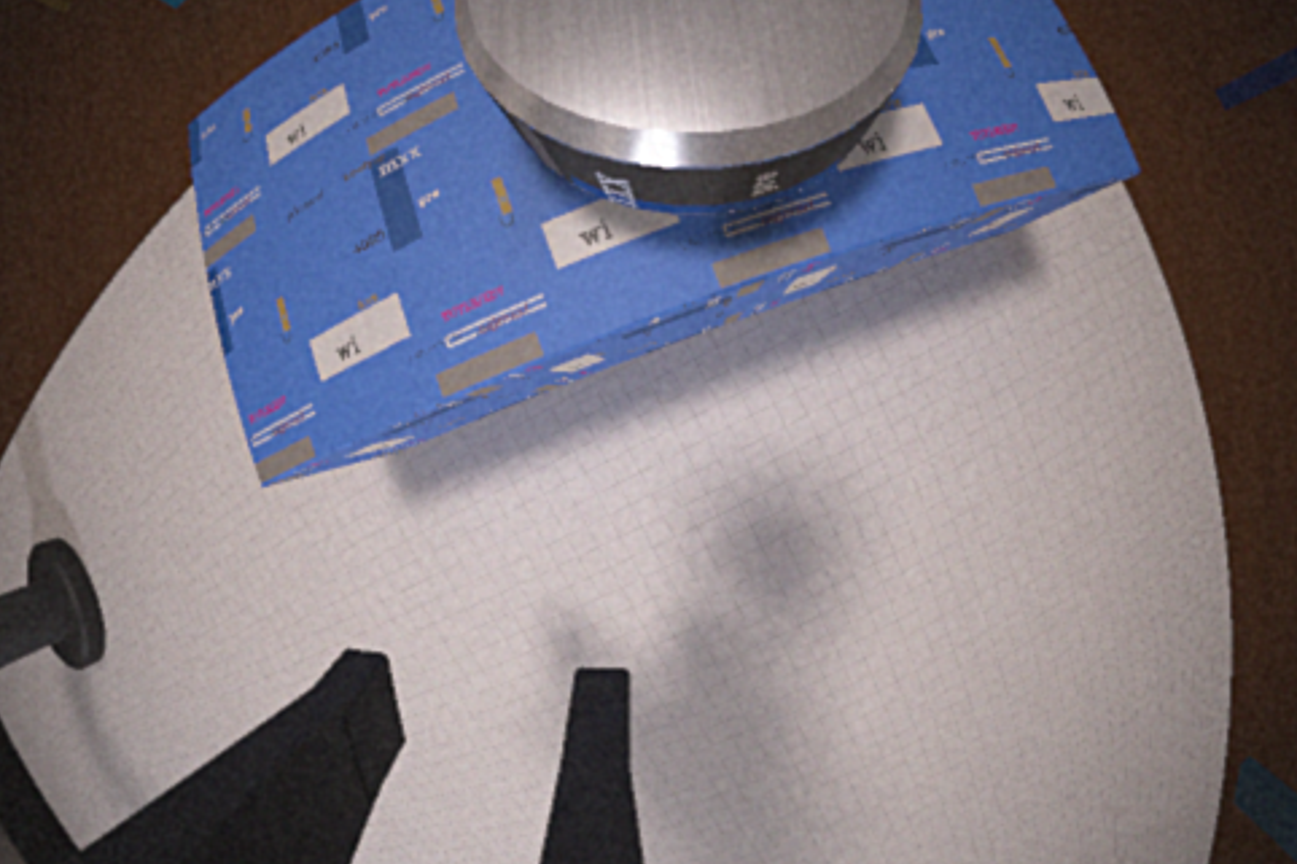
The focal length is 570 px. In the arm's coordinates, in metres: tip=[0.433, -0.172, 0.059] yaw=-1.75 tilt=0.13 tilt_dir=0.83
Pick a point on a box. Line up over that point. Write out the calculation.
Box: at (512, 267)
Going straight down, the gripper lands at: (594, 538)
Gap right in the image ≈ -0.004 m
Gap up in the image ≈ 0.080 m
Image right, in the arm's axes = (cos(yaw), sin(yaw)) = (cos(-1.75), sin(-1.75)) = (-0.178, -0.984)
Image up, in the arm's axes = (-sin(yaw), cos(yaw)) = (0.984, -0.178)
Move = gap right * image right + gap up * image up = -0.004 * (-0.178, -0.984) + 0.080 * (0.984, -0.178) = (0.079, -0.010) m
Target = tip + move = (0.433, -0.172) + (0.079, -0.010) = (0.512, -0.182) m
Length of the move = sqrt(0.079^2 + (-0.010)^2) = 0.080 m
Lined up already (within 0.02 m)? 0.080 >= 0.02, so no
